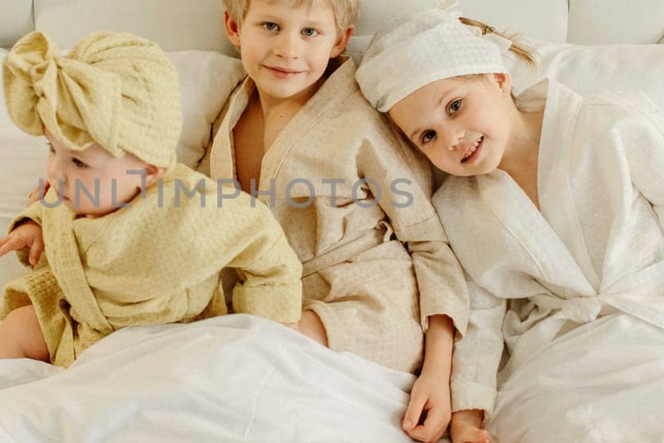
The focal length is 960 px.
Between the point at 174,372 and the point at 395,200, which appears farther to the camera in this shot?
the point at 395,200

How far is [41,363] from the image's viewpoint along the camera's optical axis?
125cm

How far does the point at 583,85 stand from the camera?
57.1 inches

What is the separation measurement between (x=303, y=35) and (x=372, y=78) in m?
0.11

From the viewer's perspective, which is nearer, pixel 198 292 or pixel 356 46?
pixel 198 292

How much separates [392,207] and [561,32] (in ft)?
1.34

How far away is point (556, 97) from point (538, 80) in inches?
2.6

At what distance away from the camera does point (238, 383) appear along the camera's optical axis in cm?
111

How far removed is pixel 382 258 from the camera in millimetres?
1367

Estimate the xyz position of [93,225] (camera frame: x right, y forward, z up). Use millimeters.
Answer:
(-286, 1125, -5)

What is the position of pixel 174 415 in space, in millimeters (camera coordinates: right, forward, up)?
(-179, 1083, -220)

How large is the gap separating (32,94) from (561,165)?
0.73 metres

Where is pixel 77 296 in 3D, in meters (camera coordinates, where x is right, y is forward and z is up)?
(-0.32, 1.19, -0.10)

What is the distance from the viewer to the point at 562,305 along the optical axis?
4.42 feet

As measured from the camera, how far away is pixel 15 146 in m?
1.39

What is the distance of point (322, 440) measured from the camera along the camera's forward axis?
1.12m

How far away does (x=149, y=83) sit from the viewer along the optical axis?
3.39 feet

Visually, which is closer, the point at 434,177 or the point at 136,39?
the point at 136,39

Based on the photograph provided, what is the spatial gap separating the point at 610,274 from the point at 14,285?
806mm

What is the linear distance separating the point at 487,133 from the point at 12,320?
699 millimetres

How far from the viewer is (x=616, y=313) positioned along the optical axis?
1314mm
